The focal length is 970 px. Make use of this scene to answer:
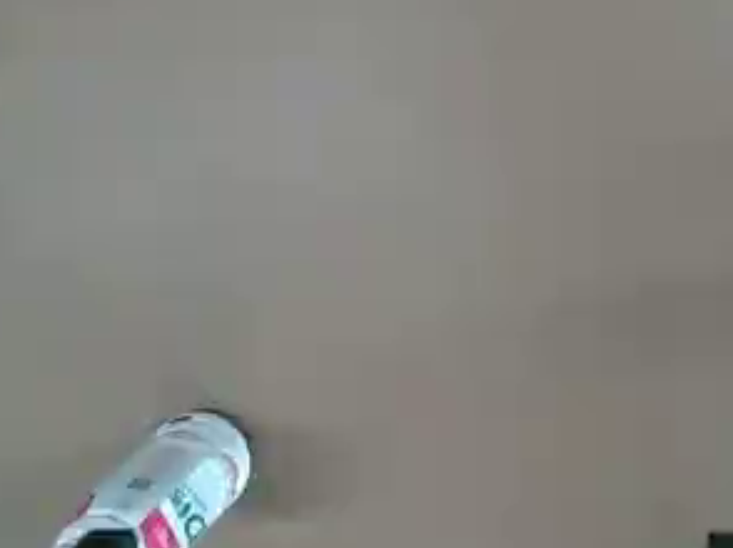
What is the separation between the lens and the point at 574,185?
23.29 inches

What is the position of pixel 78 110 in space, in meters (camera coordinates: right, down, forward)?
(-0.181, -0.105, 0.636)

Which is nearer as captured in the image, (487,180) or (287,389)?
(487,180)

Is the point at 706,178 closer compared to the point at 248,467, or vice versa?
the point at 706,178

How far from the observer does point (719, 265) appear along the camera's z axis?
58.4 cm

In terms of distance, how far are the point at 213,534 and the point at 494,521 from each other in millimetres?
187

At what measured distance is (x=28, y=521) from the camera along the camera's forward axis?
2.239 feet

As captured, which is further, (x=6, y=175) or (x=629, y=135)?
(x=6, y=175)

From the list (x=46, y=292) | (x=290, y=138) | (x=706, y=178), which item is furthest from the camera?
(x=46, y=292)

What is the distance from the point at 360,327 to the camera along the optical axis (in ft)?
2.056

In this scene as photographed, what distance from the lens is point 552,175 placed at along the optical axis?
593 mm

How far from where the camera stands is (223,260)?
0.635 meters

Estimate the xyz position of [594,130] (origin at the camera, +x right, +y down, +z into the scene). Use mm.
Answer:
(141, -89, 585)

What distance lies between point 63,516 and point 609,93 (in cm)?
45.4

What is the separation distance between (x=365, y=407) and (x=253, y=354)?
0.262 ft

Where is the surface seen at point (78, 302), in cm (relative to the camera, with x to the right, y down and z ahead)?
(-18.5, 1.8, 65.5)

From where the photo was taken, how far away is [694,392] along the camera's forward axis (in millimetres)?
598

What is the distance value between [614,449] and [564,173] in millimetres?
180

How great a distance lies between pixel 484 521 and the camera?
2.074ft

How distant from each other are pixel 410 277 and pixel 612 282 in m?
0.127

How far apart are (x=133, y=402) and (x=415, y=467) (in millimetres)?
189

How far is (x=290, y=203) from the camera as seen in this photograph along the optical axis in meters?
0.623

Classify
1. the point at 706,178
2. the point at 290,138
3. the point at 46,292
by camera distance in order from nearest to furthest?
the point at 706,178
the point at 290,138
the point at 46,292
